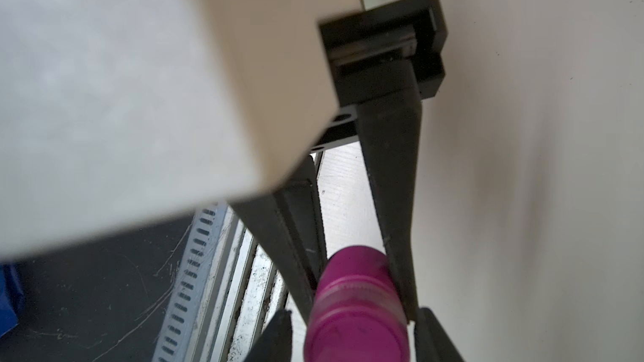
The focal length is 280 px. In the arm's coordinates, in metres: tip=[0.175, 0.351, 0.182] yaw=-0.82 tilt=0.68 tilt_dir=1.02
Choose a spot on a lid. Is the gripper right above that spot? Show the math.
Lid: at (357, 356)
Going straight down, the gripper lands at: (348, 329)
Error right in the image ≈ 0.004 m
Error up in the image ≈ -0.005 m
Image right, in the arm's axes = (cos(yaw), sin(yaw)) = (cos(-0.82), sin(-0.82)) = (0.682, -0.731)
Image up, in the arm's axes = (-sin(yaw), cos(yaw)) = (0.731, 0.682)
Move = error right × image right + error up × image up = 0.004 × (0.682, -0.731) + (-0.005) × (0.731, 0.682) = (-0.001, -0.006) m
Target = tip + move = (0.175, 0.351) + (-0.001, -0.006) = (0.174, 0.345) m
Length of the move = √((-0.001)² + (-0.006)²) = 0.006 m
Lined up (within 0.02 m)? 0.006 < 0.02, so yes
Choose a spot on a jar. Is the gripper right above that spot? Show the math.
Jar: at (353, 268)
Going straight down, the gripper lands at: (348, 329)
Error right in the image ≈ 0.002 m
Error up in the image ≈ 0.018 m
Image right, in the arm's axes = (cos(yaw), sin(yaw)) = (cos(-0.82), sin(-0.82)) = (0.682, -0.731)
Image up, in the arm's axes = (-sin(yaw), cos(yaw)) = (0.731, 0.682)
Move = error right × image right + error up × image up = 0.002 × (0.682, -0.731) + 0.018 × (0.731, 0.682) = (0.015, 0.011) m
Target = tip + move = (0.175, 0.351) + (0.015, 0.011) = (0.190, 0.362) m
Length of the move = √(0.015² + 0.011²) = 0.019 m
Lined up (within 0.02 m)? 0.019 < 0.02, so yes
